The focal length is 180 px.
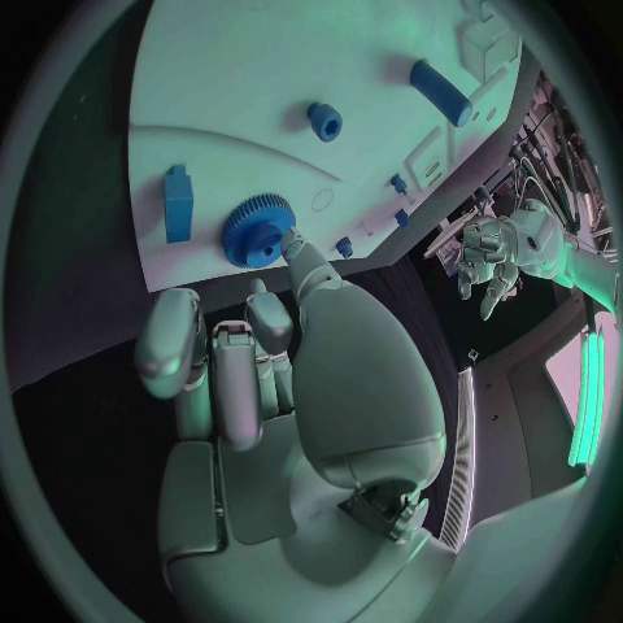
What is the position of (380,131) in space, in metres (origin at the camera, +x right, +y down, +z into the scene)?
(0.052, -0.101, 0.091)

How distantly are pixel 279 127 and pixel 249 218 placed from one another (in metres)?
0.051

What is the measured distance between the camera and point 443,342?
200.8cm

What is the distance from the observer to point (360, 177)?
124mm

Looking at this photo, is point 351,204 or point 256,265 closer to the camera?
point 256,265

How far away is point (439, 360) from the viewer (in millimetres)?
1658

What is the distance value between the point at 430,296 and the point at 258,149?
2869 mm

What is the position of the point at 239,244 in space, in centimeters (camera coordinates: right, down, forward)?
(-4.8, -3.9, 11.7)

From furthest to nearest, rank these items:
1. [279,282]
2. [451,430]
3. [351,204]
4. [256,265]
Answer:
[451,430] > [279,282] > [351,204] > [256,265]

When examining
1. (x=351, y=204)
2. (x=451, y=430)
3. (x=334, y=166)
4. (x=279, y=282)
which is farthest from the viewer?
(x=451, y=430)

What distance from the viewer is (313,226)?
0.567 feet

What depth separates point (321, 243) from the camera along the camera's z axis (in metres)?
0.212

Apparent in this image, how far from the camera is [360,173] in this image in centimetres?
12.0

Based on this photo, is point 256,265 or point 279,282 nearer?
point 256,265

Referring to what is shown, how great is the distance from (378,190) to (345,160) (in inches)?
3.64

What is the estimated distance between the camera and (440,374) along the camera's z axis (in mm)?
1537

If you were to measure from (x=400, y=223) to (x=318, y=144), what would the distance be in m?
0.234

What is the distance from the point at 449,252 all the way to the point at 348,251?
1991 mm

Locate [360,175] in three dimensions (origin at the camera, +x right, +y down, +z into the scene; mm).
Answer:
(44, -89, 122)

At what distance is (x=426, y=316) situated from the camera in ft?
6.099

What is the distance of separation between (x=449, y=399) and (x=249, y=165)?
92.26 inches

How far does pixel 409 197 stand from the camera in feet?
0.656

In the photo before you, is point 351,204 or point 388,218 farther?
point 388,218
